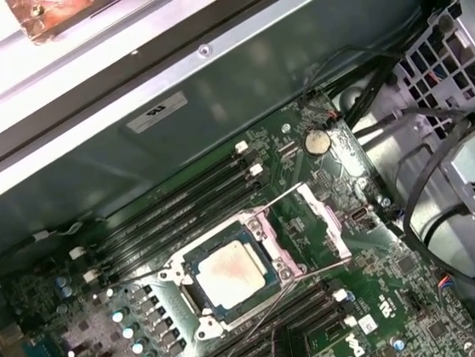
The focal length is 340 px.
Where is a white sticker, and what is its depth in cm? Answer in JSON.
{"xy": [174, 101], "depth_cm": 16.3}
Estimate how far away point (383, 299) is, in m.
0.274
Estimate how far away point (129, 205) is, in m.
0.270
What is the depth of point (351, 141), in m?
0.279
